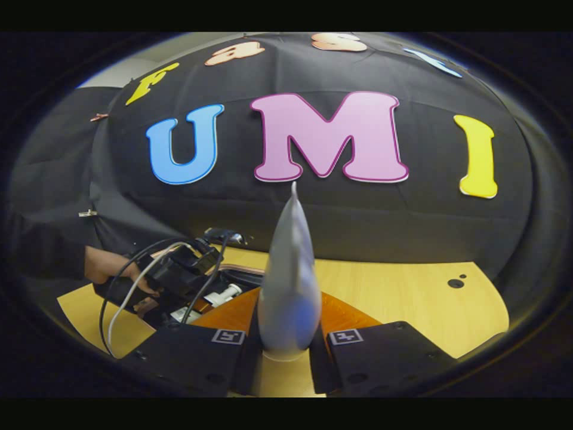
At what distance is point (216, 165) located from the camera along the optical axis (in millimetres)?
497

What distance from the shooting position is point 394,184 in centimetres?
38.5

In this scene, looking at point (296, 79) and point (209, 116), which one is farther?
point (209, 116)

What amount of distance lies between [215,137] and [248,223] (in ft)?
0.993

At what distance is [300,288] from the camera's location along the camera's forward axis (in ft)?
0.218

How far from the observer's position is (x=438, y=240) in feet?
1.285

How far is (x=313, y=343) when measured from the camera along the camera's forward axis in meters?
0.072

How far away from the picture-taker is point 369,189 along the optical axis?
0.408 m

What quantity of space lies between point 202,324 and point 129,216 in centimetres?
78.3

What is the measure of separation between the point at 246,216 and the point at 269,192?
4.55 inches

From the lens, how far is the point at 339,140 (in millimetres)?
391

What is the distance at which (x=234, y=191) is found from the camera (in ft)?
1.684

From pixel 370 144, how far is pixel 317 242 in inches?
12.68

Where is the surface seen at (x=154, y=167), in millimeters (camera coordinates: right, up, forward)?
(-455, 190, 518)

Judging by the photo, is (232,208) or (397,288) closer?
(397,288)

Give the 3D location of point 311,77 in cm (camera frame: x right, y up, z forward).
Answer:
(6.5, 39.6, 35.5)

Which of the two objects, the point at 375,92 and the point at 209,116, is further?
the point at 209,116
